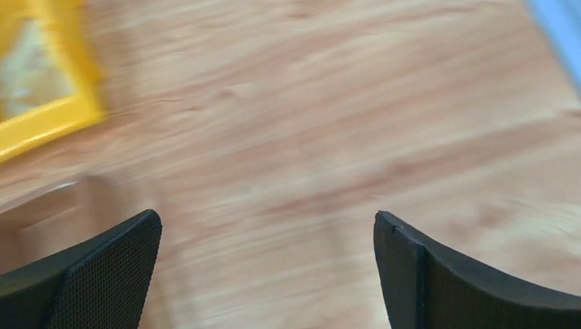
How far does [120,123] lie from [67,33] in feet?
0.267

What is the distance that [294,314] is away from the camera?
11.06 inches

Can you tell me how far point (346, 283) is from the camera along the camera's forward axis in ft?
0.927

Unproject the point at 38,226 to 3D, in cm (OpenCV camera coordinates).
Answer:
(-21.1, 5.2, 31.6)

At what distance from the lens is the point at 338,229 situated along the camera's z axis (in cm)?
29.4

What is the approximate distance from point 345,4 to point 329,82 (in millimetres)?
76

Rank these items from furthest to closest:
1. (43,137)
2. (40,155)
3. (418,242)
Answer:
(40,155)
(43,137)
(418,242)

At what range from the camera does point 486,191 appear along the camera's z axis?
0.289 metres

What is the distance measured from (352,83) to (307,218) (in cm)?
11.8

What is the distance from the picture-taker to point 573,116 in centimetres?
29.6

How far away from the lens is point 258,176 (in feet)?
1.026

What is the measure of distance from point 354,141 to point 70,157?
24.7cm

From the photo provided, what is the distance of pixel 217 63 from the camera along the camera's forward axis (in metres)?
0.345

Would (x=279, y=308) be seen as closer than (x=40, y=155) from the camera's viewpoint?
Yes

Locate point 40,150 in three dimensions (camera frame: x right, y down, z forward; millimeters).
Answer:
(-227, -13, 343)

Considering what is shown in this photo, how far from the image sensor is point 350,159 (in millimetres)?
307

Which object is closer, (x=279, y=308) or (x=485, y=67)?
(x=279, y=308)

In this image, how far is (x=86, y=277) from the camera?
9.3 cm

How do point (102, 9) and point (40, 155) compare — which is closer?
point (40, 155)

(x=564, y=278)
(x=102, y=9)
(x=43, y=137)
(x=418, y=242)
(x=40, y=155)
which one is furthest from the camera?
(x=102, y=9)

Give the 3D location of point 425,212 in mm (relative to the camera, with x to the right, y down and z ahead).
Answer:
(100, 36, 290)

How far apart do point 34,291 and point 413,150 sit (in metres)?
0.274

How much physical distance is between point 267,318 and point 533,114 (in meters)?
0.254
